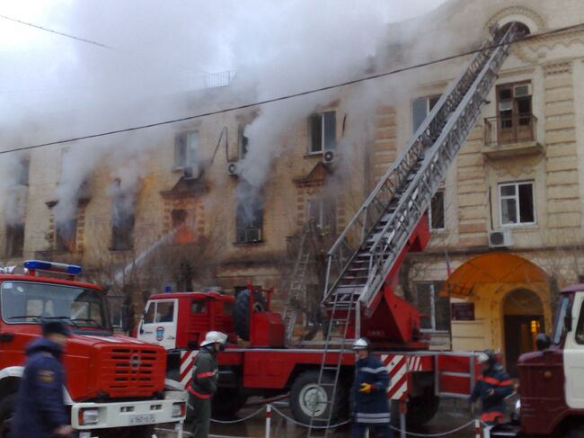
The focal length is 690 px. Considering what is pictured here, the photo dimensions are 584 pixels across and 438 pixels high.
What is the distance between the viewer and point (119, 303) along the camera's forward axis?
18.8 metres

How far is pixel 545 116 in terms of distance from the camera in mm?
19594

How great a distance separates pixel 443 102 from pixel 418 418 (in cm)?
722

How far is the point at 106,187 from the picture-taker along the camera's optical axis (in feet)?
84.1

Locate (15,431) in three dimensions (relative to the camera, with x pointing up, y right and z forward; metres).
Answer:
(-1.53, -1.99, 4.98)

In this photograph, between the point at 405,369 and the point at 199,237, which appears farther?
the point at 199,237

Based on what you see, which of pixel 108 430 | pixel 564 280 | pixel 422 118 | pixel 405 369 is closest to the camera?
pixel 108 430

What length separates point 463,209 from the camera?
797 inches

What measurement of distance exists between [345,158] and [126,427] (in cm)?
1489

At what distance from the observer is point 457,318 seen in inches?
780

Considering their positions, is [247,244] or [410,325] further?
[247,244]

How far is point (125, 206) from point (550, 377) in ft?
67.0

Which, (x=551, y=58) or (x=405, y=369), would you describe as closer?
(x=405, y=369)

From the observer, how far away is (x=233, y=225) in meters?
23.6

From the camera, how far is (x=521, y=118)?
19.8m

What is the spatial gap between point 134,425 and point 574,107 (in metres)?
15.9

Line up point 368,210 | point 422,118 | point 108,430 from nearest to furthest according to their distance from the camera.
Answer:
point 108,430 → point 368,210 → point 422,118

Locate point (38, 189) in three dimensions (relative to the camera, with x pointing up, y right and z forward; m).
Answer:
(1.17, -10.02, 27.27)

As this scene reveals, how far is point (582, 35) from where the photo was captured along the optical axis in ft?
63.7

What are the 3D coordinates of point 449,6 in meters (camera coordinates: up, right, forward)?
(6.38, 4.74, 20.78)

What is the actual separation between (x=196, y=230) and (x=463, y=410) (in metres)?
11.9

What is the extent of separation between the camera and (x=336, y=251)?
12.6 m

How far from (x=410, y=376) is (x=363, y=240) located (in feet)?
8.59
